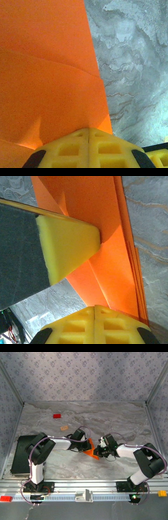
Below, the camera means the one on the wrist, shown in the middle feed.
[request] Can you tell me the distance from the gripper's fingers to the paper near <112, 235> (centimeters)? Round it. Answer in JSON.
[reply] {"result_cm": 5}
